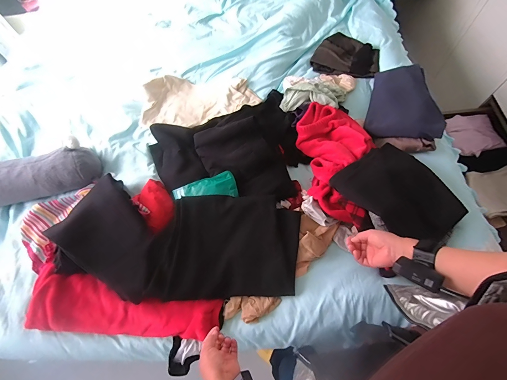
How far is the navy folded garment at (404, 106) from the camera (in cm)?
94.4
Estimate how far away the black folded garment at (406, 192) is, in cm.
76.5
